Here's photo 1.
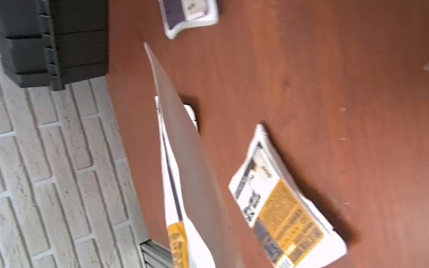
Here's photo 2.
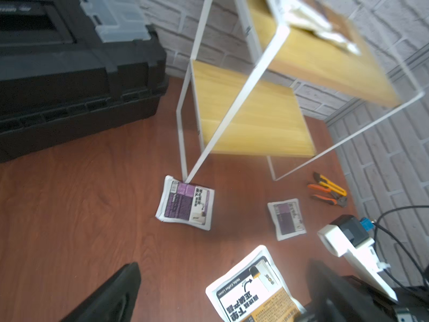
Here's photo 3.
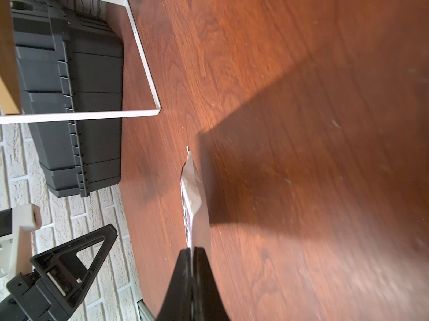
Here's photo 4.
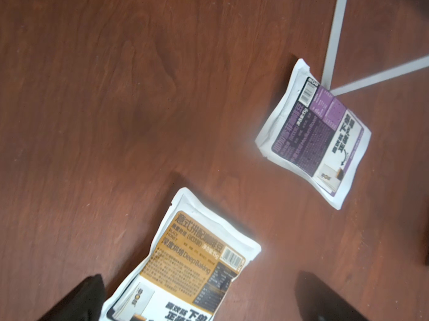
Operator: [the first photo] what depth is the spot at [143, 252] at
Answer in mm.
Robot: 796
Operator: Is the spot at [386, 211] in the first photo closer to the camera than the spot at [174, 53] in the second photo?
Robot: yes
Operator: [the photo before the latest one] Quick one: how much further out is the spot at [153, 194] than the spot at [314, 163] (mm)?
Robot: 206
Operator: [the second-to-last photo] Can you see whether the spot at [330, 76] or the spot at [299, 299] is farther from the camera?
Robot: spot at [299, 299]
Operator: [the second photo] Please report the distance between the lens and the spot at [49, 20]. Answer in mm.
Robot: 281
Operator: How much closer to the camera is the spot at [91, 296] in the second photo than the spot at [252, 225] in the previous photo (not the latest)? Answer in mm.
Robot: 80
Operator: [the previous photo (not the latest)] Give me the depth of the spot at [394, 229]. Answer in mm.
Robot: 90
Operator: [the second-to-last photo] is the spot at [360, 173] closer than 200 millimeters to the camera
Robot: yes
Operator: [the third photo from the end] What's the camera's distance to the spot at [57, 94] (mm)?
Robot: 284
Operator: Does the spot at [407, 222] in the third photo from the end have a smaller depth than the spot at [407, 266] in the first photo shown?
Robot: no
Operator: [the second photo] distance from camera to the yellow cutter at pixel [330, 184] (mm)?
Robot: 639
